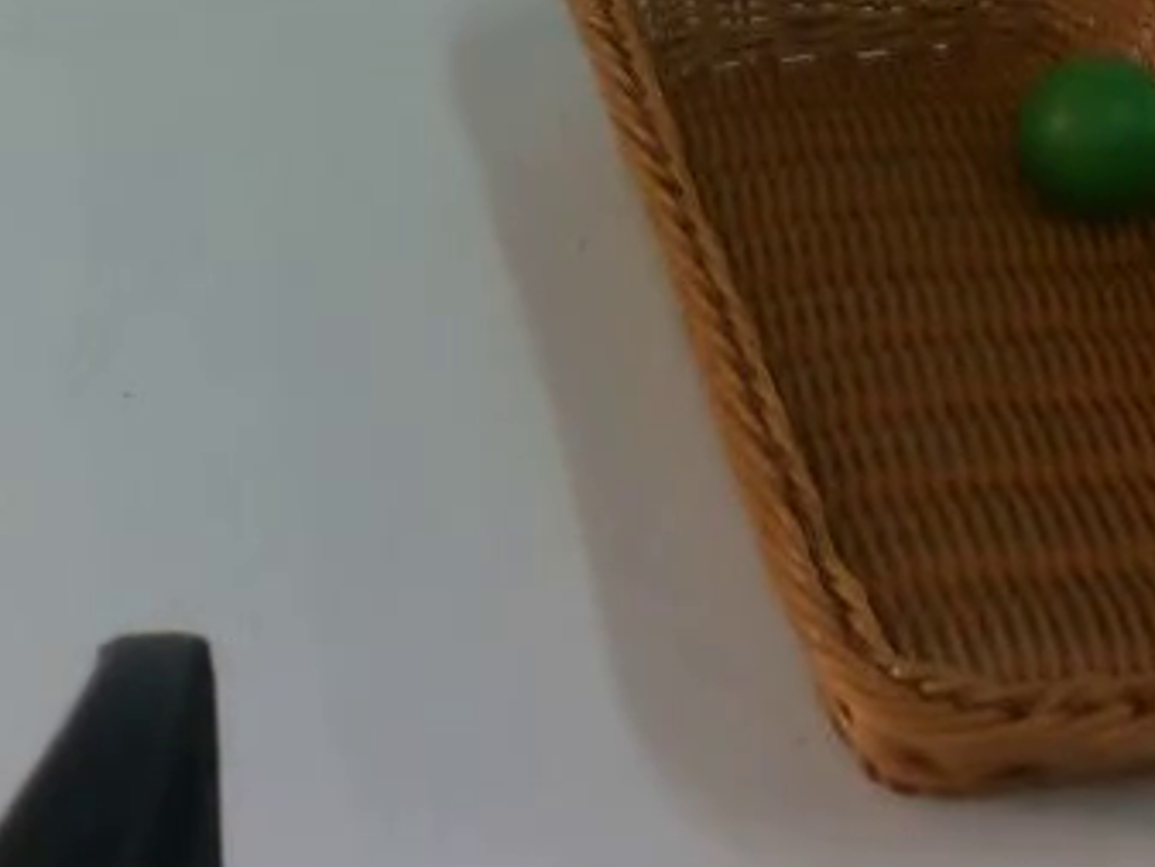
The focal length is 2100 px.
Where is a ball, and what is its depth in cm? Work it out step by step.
Position in the image: (1108, 135)
Edge pixels: (1107, 56), (1107, 217)
Span in the image = 217 − 56 = 161 px
True span ≈ 4.5 cm
Depth = focal length × true span / span in the image = 2100 × 4.5 / 161 = 58.7 cm
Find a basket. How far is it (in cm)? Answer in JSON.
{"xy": [673, 221], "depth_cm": 53.0}
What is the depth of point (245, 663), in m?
0.501
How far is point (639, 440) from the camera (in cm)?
55.5
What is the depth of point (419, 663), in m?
0.501
